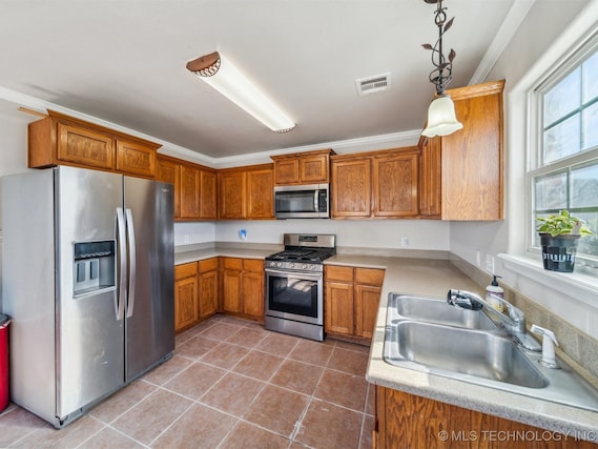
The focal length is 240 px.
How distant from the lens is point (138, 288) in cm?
207

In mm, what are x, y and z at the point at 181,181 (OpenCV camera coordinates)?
(-1604, -586, 3210)

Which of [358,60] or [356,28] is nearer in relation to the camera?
[356,28]

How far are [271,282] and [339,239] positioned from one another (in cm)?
113

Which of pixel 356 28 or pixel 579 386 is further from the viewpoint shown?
pixel 356 28

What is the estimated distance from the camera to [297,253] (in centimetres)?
319

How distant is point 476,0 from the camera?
1217mm

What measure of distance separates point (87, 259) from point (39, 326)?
1.78ft

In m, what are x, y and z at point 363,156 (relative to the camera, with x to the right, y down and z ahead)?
(0.79, -0.85, 2.99)

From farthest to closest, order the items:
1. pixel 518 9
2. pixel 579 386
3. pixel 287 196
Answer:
pixel 287 196 → pixel 518 9 → pixel 579 386

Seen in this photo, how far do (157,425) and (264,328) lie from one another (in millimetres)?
1565

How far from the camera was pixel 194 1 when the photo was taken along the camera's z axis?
3.91 ft

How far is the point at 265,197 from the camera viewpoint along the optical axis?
354 centimetres

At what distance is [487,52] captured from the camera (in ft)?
5.20

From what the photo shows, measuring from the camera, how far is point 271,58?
1615 mm

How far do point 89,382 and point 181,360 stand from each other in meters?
0.77

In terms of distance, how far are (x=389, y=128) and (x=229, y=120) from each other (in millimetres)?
1876

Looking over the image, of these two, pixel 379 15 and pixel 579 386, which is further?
pixel 379 15

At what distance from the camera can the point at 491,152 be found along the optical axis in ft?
4.79

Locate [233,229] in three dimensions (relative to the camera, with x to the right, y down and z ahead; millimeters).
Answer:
(-1131, 90, 4094)

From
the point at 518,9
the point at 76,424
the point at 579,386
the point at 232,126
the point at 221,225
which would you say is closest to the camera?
the point at 579,386

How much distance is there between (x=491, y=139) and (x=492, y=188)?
11.7 inches

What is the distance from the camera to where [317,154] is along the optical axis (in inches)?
123
